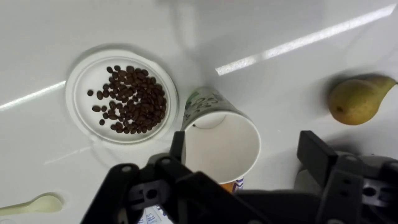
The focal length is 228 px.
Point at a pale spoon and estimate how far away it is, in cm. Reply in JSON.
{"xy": [46, 203], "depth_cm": 38.8}
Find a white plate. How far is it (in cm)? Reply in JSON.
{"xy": [93, 78], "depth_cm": 30.9}
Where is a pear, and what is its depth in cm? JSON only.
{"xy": [357, 100], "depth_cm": 30.5}
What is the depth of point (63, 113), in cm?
32.9
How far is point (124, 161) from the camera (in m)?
0.373
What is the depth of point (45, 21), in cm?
27.9
